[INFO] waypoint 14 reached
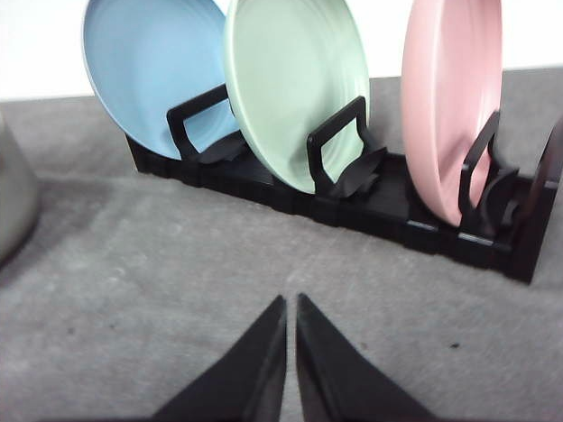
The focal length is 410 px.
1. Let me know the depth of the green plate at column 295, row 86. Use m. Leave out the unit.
0.375
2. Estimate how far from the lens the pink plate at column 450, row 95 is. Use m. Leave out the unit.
0.331
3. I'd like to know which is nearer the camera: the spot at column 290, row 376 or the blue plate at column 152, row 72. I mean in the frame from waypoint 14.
spot at column 290, row 376
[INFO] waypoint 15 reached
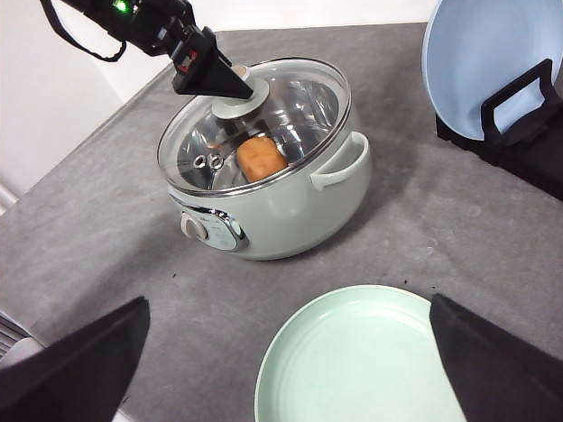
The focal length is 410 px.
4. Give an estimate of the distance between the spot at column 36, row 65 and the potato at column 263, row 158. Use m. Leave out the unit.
1.226
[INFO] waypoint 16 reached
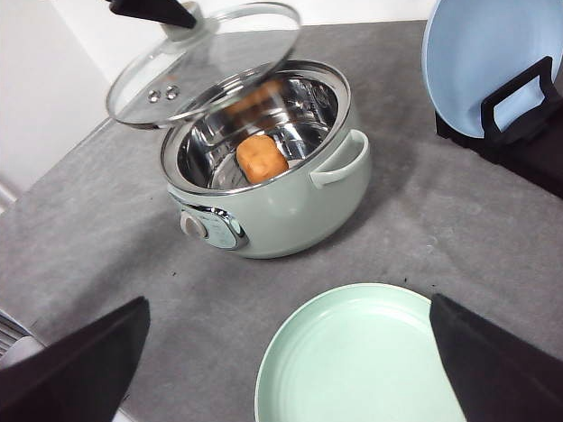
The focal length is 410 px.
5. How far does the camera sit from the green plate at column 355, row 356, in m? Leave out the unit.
0.389
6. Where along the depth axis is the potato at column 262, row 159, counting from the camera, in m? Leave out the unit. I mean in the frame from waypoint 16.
0.489
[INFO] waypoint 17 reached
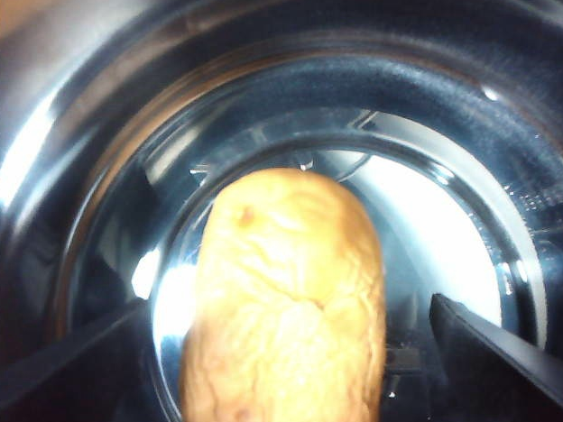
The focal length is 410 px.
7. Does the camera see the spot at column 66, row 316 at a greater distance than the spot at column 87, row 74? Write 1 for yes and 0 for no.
1
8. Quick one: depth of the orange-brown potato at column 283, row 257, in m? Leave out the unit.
0.090
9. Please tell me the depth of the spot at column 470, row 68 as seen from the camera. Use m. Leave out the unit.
0.116
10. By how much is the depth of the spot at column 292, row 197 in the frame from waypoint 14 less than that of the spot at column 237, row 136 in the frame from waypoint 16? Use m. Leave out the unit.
0.196
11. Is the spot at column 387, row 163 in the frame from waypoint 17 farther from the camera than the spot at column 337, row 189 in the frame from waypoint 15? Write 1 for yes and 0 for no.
0
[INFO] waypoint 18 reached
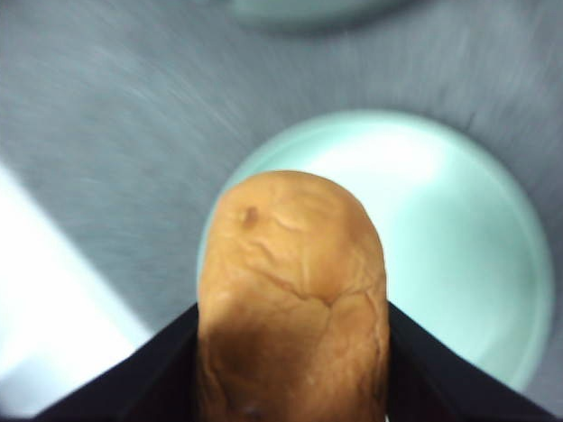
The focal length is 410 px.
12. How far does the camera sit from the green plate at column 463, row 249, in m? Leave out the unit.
0.240
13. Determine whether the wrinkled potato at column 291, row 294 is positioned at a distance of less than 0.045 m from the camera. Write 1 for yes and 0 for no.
0
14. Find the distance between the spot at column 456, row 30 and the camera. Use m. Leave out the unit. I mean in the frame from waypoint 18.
0.262
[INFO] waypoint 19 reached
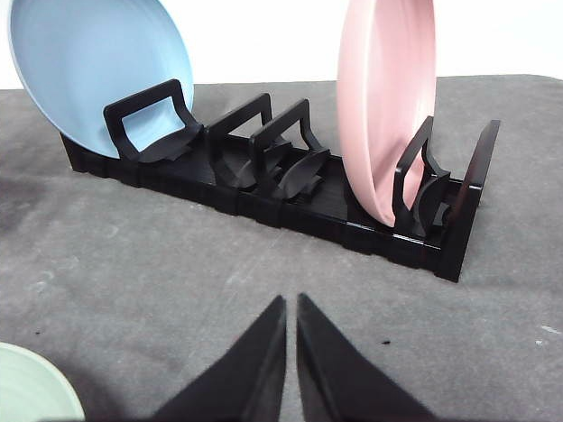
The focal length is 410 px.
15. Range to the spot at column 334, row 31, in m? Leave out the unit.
0.651
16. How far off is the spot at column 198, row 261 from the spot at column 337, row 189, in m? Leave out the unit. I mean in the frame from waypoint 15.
0.229
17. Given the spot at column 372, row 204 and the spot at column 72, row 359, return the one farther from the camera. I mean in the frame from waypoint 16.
spot at column 372, row 204
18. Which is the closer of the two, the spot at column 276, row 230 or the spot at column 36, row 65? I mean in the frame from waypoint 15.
spot at column 276, row 230
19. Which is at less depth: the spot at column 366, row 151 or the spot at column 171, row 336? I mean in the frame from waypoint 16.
spot at column 366, row 151
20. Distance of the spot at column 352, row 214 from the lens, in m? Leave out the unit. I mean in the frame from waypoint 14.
0.334
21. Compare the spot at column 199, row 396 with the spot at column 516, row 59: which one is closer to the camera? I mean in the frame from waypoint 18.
spot at column 199, row 396
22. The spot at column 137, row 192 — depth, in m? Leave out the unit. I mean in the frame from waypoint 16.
0.702
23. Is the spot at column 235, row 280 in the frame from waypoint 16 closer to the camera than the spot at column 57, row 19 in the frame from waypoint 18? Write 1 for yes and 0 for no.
0
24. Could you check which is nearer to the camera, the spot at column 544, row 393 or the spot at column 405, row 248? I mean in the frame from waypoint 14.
spot at column 544, row 393
